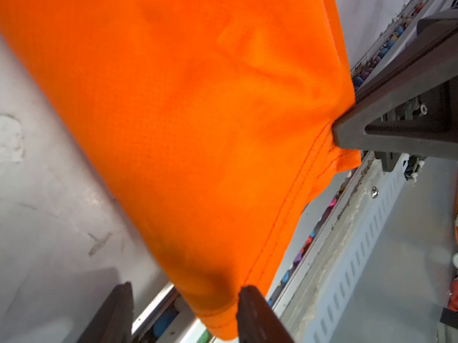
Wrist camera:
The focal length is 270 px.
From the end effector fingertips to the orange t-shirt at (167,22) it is 3.5 inches.
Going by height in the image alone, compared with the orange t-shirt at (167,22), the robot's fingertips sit lower.
